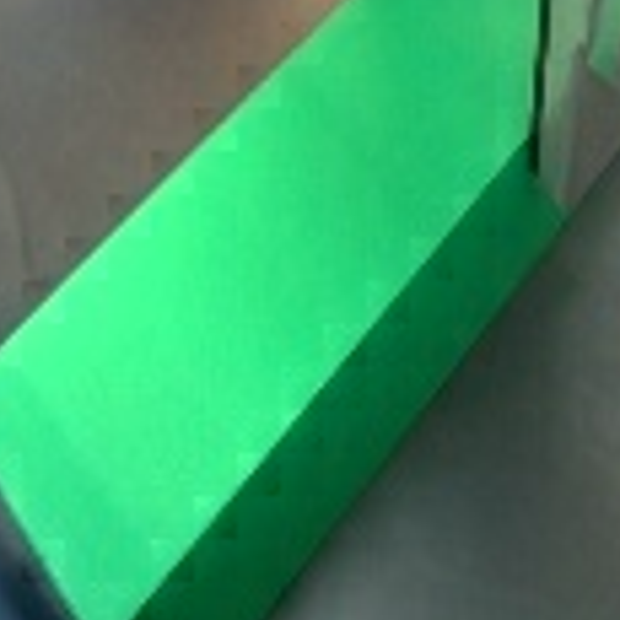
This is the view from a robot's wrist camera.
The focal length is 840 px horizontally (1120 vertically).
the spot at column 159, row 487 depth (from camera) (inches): 4.4
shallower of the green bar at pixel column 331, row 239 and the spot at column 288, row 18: green bar at pixel column 331, row 239
